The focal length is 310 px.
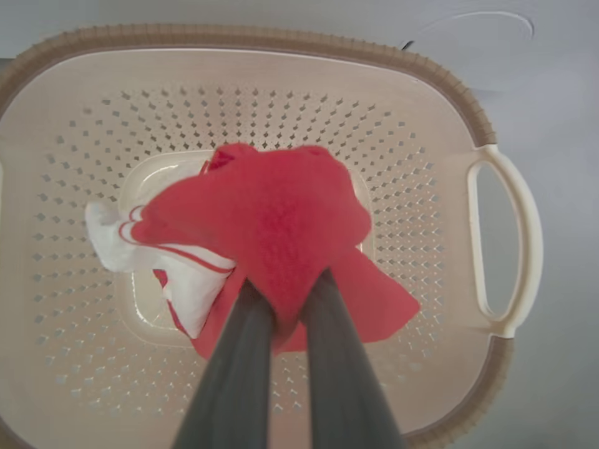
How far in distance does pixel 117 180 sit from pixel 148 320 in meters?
0.127

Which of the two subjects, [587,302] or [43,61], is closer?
[43,61]

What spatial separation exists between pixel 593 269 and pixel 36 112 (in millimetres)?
593

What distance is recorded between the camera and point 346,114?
242mm

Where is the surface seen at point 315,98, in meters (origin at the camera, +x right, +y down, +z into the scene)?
(0.012, -0.095, 0.226)

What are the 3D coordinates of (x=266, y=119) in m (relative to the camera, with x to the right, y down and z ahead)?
(-0.027, -0.088, 0.253)

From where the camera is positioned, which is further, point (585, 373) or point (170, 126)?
point (585, 373)

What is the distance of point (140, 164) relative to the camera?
0.275 metres

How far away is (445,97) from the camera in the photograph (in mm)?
202

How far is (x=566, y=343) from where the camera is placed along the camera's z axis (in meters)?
0.375

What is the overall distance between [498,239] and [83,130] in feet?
1.405

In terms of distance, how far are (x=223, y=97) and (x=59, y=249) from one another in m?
0.155

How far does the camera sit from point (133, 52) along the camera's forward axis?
0.176 metres

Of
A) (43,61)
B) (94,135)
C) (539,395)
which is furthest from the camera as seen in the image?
(539,395)

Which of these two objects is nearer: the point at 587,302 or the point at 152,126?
the point at 152,126

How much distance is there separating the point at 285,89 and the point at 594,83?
481 millimetres

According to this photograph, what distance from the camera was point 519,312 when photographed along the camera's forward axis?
18.1 centimetres

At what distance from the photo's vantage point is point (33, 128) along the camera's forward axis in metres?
0.171

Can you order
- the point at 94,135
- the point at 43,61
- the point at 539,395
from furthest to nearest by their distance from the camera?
the point at 539,395 → the point at 94,135 → the point at 43,61

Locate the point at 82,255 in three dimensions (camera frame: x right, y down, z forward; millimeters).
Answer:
(-158, 23, 220)

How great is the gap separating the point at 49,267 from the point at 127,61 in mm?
140

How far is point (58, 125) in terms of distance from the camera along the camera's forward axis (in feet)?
0.605

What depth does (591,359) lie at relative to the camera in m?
0.379
